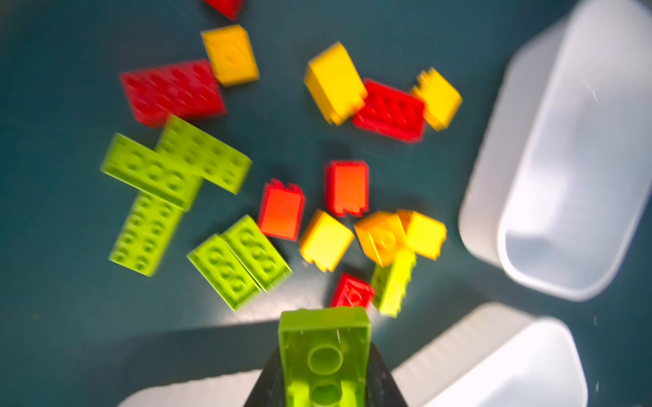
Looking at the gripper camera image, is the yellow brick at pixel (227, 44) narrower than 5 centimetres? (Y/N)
Y

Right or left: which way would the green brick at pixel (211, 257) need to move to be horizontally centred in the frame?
right

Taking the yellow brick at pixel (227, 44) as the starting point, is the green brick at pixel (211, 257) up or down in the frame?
down

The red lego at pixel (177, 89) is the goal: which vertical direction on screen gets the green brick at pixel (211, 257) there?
up

